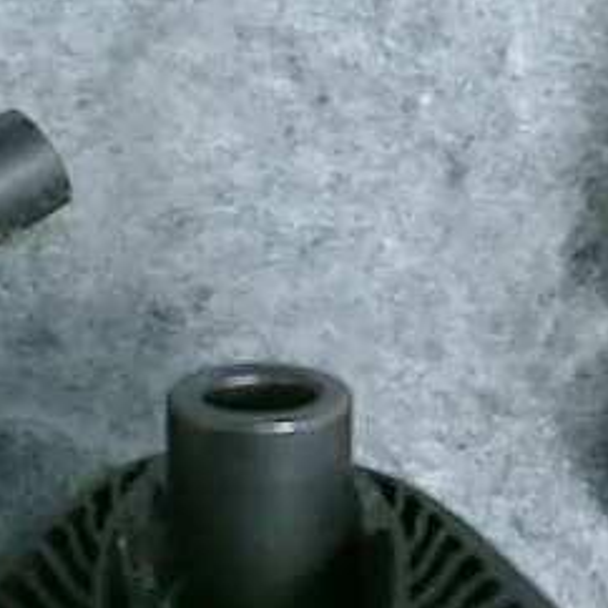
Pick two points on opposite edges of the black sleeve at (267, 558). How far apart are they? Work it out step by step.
Real span ≈ 1.9 cm
Opposite edges: (165, 555), (353, 562)
Span in the image = √((353 − 165)² + (562 − 555)²) = 188 px
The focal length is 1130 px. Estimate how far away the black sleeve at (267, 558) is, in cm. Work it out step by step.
Depth = focal length × real span / span in the image = 1130 × 1.9 / 188 = 11.4 cm
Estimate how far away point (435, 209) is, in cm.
20.1
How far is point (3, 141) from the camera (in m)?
0.176
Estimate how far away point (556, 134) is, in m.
0.216
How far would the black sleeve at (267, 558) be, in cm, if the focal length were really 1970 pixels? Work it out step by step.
Depth = focal length × real span / span in the image = 1970 × 1.9 / 188 = 19.9 cm
